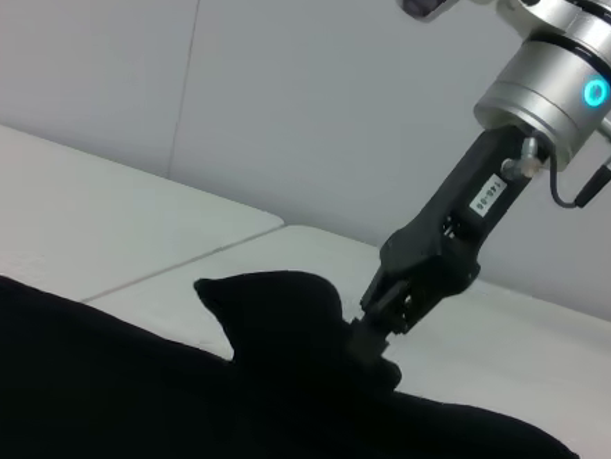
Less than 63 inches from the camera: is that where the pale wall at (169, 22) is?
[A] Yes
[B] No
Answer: [A] Yes
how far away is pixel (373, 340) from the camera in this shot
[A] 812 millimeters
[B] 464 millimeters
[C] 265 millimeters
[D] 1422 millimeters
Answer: [B] 464 millimeters
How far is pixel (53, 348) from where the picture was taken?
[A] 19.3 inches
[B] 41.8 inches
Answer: [A] 19.3 inches
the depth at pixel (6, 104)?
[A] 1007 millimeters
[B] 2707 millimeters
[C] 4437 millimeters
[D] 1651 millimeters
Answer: [A] 1007 millimeters
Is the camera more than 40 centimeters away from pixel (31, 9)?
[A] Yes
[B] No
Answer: [A] Yes
